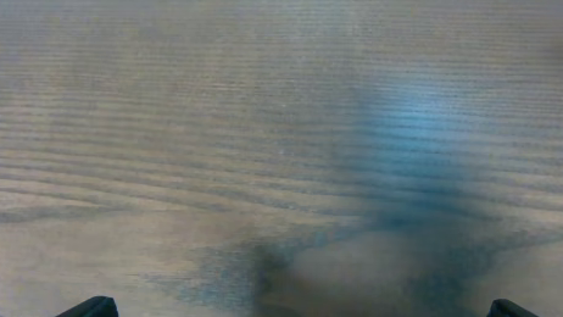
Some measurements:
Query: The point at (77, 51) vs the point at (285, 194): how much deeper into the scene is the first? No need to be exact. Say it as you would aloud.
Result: seven centimetres
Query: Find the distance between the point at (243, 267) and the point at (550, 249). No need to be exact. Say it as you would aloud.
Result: fourteen centimetres
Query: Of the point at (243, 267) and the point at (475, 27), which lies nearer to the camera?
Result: the point at (243, 267)
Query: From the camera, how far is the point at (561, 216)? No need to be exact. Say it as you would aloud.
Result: eighteen centimetres
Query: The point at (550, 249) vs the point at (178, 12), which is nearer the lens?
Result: the point at (550, 249)
